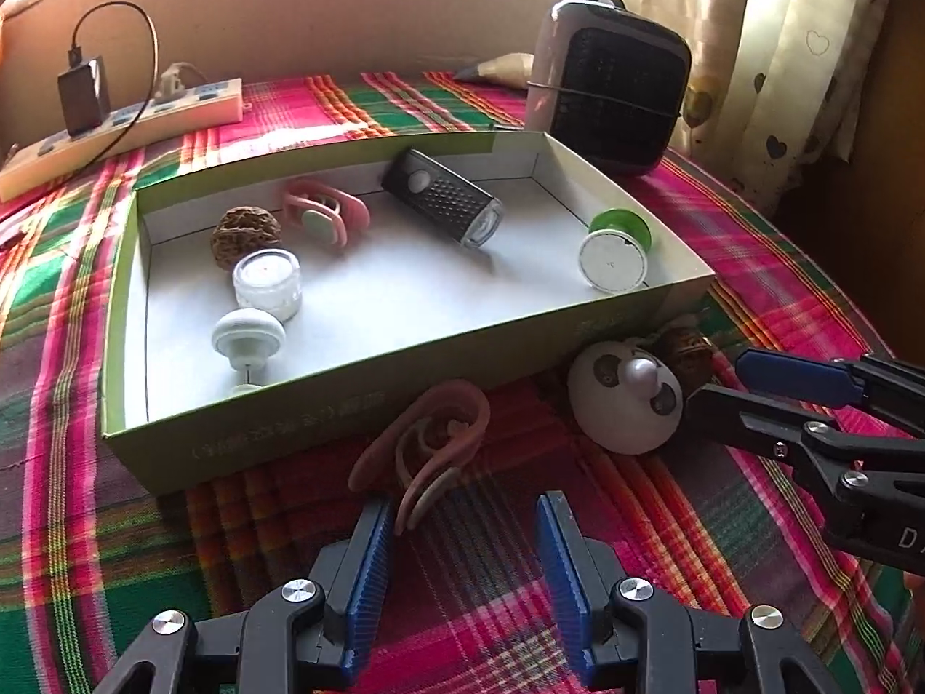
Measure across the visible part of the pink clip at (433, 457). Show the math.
Real span ≈ 2.5 cm
Edge pixels: (395, 420), (457, 481)
Span in pixels = √((457 - 395)² + (481 - 420)²) = 87 px
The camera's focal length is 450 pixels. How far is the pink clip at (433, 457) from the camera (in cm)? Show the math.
Distance from the camera = focal length × real span / span in pixels = 450 × 2.5 / 87 = 12.9 cm
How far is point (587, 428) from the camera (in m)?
0.153
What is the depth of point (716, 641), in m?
0.064
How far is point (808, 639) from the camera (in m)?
0.114
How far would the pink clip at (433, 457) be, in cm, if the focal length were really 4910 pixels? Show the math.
Distance from the camera = focal length × real span / span in pixels = 4910 × 2.5 / 87 = 141.1 cm
